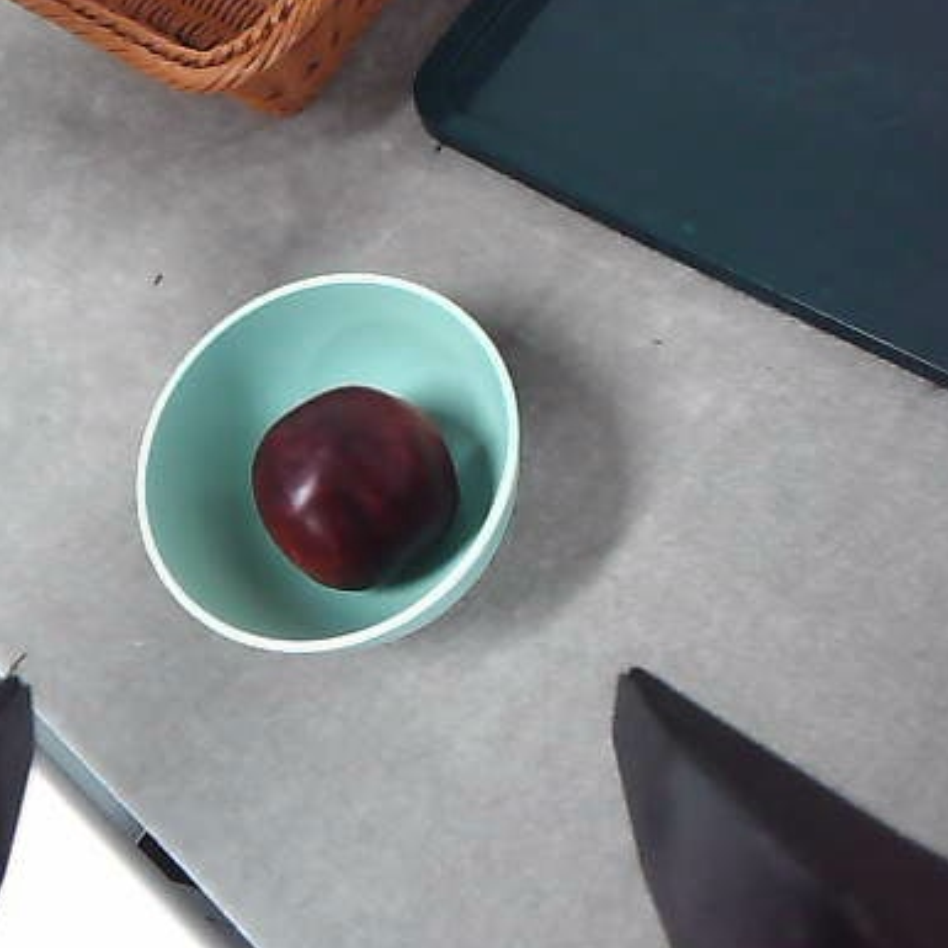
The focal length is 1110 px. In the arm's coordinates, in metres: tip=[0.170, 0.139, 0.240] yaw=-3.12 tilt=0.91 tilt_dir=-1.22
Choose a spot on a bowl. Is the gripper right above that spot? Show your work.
Bowl: pixel (193, 434)
Spot straight below the gripper: (626, 892)
Error right in the image ≈ -0.109 m
Error up in the image ≈ 0.131 m
Image right, in the arm's axes = (cos(yaw), sin(yaw)) = (cos(-3.12), sin(-3.12)) = (-1.000, -0.022)
Image up, in the arm's axes = (-sin(yaw), cos(yaw)) = (0.022, -1.000)
Move = error right * image right + error up * image up = -0.109 * (-1.000, -0.022) + 0.131 * (0.022, -1.000) = (0.112, -0.129) m
New position = tip + move = (0.170, 0.139) + (0.112, -0.129) = (0.282, 0.010) m
Distance to move = sqrt(0.112^2 + (-0.129)^2) = 0.171 m
Lined up (within 0.02 m)? 0.171 >= 0.02, so no
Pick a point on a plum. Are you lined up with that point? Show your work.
Plum: pixel (353, 486)
Spot straight below the gripper: (626, 892)
Error right in the image ≈ -0.055 m
Error up in the image ≈ 0.102 m
Image right, in the arm's axes = (cos(yaw), sin(yaw)) = (cos(-3.12), sin(-3.12)) = (-1.000, -0.022)
Image up, in the arm's axes = (-sin(yaw), cos(yaw)) = (0.022, -1.000)
Move = error right * image right + error up * image up = -0.055 * (-1.000, -0.022) + 0.102 * (0.022, -1.000) = (0.057, -0.101) m
New position = tip + move = (0.170, 0.139) + (0.057, -0.101) = (0.227, 0.038) m
Distance to move = sqrt(0.057^2 + (-0.101)^2) = 0.116 m
Lined up (within 0.02 m)? 0.116 >= 0.02, so no
